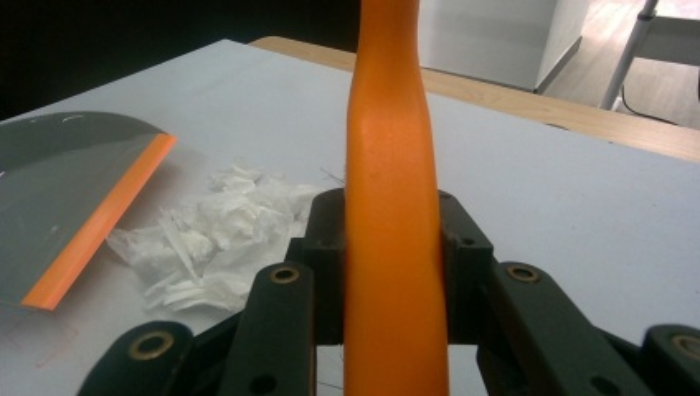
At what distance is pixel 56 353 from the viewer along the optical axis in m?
0.21

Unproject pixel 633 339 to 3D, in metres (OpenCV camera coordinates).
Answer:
(0.153, 0.076, 0.192)

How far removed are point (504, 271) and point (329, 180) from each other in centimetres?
24.8

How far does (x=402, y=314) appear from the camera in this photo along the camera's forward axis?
2.94 inches

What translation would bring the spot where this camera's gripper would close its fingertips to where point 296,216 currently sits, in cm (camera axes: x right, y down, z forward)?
(-4.7, 0.7, 14.3)

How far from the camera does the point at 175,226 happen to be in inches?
10.11

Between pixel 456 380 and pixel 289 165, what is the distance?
22.4cm

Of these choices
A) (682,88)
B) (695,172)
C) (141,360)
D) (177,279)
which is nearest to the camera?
(141,360)

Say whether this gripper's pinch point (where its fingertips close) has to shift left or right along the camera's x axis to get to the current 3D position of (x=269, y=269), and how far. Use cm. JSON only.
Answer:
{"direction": "left", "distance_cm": 2.5}

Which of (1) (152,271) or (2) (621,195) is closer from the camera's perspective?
(1) (152,271)

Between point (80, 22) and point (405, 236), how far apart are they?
3.071 ft

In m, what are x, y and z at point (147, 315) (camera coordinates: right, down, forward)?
(-0.127, 0.075, 0.224)

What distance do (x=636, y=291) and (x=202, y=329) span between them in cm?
26.1

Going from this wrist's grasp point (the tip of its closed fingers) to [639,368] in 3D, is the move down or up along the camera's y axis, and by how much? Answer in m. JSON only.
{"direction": "down", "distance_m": 0.022}

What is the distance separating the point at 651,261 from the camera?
0.747 ft

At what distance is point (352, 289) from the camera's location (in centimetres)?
7.8

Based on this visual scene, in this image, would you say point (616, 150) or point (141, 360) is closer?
point (141, 360)

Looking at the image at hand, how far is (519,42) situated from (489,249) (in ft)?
5.81

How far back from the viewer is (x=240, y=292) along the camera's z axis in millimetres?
219

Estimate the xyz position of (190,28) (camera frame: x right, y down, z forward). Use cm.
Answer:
(-36.6, -38.9, 82.2)

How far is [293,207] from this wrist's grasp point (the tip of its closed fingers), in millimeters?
149

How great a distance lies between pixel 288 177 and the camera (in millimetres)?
321

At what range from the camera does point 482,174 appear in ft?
1.00

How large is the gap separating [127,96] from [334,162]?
33.4 centimetres

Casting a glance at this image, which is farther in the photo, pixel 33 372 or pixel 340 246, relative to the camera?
pixel 33 372

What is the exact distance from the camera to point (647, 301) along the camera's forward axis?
0.681 feet

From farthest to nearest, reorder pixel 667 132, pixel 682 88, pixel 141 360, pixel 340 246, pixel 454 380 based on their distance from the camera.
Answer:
1. pixel 682 88
2. pixel 667 132
3. pixel 454 380
4. pixel 340 246
5. pixel 141 360
